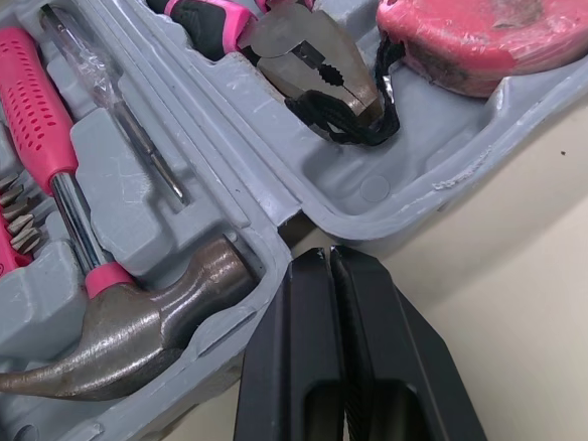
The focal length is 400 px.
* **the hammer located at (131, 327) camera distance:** 9.7 centimeters.
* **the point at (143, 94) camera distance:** 13.2 centimeters.
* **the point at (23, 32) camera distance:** 17.5 centimeters.
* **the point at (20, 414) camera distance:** 10.7 centimeters.
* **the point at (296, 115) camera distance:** 10.9 centimeters.
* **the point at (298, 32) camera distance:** 12.4 centimeters.
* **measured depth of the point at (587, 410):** 7.9 centimeters.
